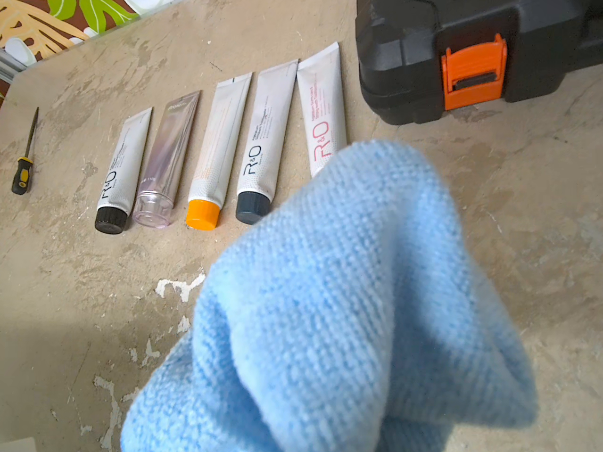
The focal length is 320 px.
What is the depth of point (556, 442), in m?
0.17
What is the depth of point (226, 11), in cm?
41.9
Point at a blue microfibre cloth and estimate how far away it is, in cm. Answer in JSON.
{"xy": [350, 345], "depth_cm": 6.2}
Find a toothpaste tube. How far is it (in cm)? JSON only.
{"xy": [256, 190], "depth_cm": 27.3}
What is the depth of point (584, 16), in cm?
16.7
